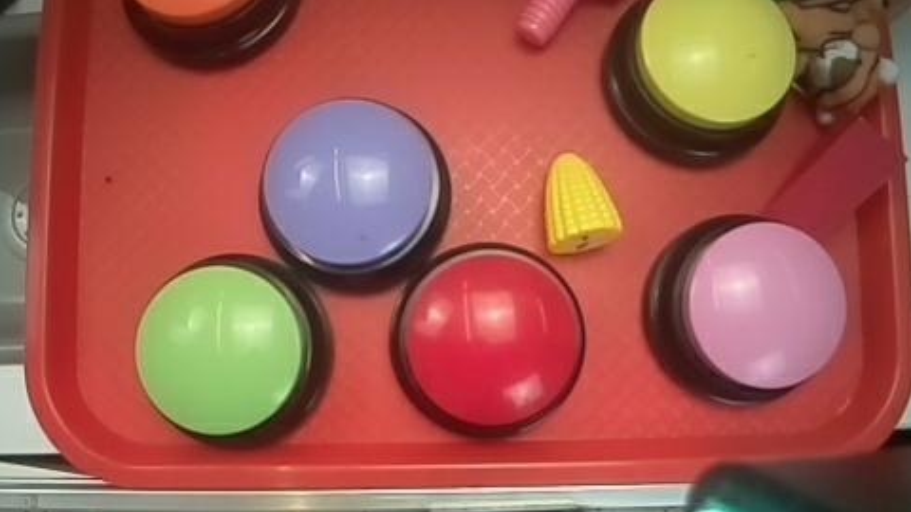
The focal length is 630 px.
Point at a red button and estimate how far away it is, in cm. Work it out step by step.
Location: (486, 334)
Edge pixels: (427, 412), (553, 270)
Size in the image = sqrt((553 - 427)^2 + (412 - 270)^2) = 190 px
Real size ≈ 8.1 cm
Depth = focal length * real size / size in the image = 630 * 8.1 / 190 = 26.9 cm
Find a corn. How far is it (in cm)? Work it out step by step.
Location: (581, 205)
Edge pixels: (545, 204), (613, 204)
Size in the image = 613 - 545 = 68 px
Real size ≈ 2.9 cm
Depth = focal length * real size / size in the image = 630 * 2.9 / 68 = 26.9 cm
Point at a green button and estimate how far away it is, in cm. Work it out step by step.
Location: (221, 349)
Edge pixels: (137, 350), (310, 350)
Size in the image = 310 - 137 = 173 px
Real size ≈ 7.3 cm
Depth = focal length * real size / size in the image = 630 * 7.3 / 173 = 26.6 cm
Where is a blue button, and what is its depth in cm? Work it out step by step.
Location: (352, 186)
Edge pixels: (262, 186), (439, 186)
Size in the image = 439 - 262 = 177 px
Real size ≈ 7.4 cm
Depth = focal length * real size / size in the image = 630 * 7.4 / 177 = 26.3 cm
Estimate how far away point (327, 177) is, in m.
0.257
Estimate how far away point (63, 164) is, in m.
0.287
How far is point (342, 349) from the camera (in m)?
0.292
